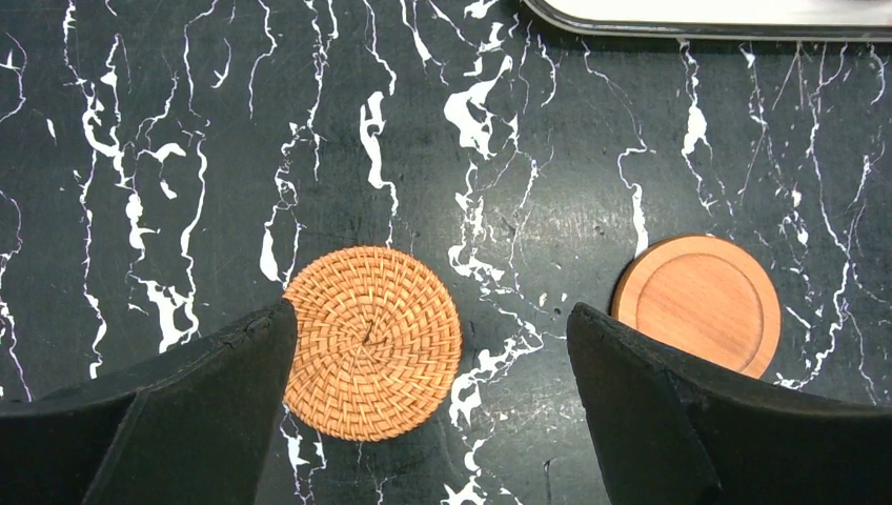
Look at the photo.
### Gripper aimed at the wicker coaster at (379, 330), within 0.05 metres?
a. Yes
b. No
b. No

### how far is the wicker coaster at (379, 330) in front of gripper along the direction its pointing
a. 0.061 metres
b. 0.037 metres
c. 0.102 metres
b. 0.037 metres

